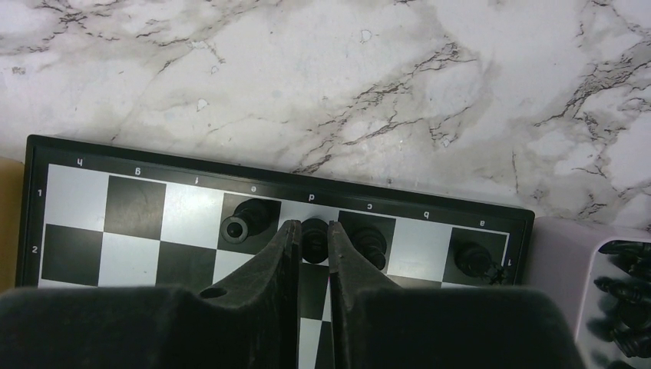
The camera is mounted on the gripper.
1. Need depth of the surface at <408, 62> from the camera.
19.3 centimetres
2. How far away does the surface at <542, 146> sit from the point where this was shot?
19.7 centimetres
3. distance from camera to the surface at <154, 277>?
18.4 centimetres
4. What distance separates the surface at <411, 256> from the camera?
18.4 centimetres
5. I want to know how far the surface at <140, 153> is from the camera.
18.0 centimetres
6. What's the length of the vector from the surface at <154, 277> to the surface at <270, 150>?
9.6 centimetres
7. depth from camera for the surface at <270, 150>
19.6 centimetres
